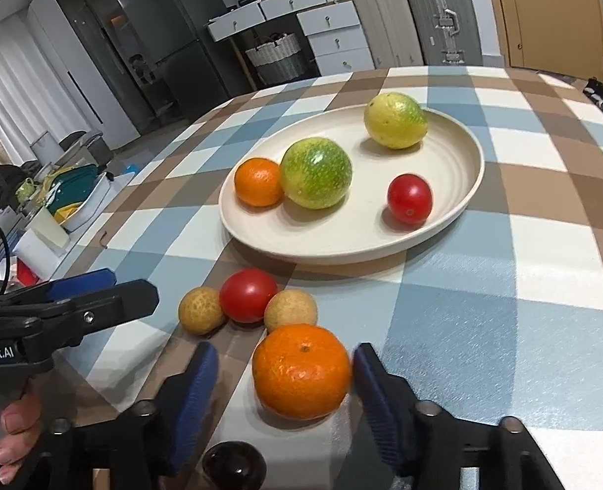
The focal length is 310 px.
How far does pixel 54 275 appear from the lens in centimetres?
32.9

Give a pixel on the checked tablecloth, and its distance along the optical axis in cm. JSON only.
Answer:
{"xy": [517, 279], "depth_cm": 13.3}

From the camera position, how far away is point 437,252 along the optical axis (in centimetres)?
16.3

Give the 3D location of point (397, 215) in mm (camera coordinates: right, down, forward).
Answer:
(56, -18, 170)

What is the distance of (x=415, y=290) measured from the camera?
15.1cm

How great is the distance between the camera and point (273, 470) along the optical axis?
10.6cm

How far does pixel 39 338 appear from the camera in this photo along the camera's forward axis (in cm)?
7.8

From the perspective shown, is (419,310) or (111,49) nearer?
(419,310)

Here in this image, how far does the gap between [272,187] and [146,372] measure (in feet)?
0.515

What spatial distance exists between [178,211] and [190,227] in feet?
0.152

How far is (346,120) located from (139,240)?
0.802 feet

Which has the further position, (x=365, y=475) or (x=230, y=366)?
(x=230, y=366)

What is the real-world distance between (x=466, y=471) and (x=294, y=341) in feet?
0.302

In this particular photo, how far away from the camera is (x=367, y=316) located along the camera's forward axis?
0.150m

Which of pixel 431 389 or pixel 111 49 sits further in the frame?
pixel 111 49

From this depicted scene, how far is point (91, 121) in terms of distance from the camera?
2.739m

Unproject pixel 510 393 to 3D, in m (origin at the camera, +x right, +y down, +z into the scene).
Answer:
(0.093, 0.061, 0.097)

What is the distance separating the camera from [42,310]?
0.092 meters
